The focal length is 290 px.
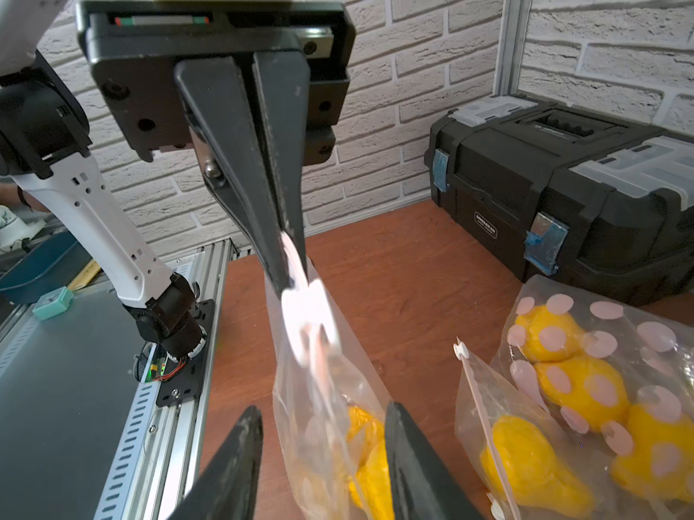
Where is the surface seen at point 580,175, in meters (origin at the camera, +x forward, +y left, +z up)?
(0.364, -0.273, 0.093)

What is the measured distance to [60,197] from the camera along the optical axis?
282 mm

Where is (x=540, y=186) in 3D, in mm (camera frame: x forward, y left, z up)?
(388, -243, 88)

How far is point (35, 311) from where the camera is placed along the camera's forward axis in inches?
24.38

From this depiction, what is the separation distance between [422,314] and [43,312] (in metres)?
0.836

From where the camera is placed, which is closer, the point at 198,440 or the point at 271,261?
the point at 271,261

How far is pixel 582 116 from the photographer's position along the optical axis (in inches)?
18.35

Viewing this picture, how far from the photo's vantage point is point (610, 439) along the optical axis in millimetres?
291

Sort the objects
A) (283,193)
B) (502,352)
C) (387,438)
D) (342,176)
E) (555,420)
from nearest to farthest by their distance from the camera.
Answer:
1. (387,438)
2. (283,193)
3. (555,420)
4. (502,352)
5. (342,176)

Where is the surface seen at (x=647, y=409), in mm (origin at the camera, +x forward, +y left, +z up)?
(267, -250, -117)

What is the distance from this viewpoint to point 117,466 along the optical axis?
387 mm

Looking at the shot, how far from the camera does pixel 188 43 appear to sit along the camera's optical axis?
0.331 ft

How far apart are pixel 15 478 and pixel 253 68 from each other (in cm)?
64.6

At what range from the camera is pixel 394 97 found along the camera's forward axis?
64.7 centimetres

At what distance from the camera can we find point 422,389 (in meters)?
0.394

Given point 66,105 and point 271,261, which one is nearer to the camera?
point 271,261

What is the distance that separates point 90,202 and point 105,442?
1.115 feet

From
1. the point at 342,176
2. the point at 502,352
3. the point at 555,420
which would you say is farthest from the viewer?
the point at 342,176

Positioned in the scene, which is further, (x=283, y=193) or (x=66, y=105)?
(x=66, y=105)

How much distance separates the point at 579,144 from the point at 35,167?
2.065 ft

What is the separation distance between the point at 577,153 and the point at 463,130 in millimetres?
187

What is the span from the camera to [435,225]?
62.5cm

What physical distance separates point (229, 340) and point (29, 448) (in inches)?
12.99
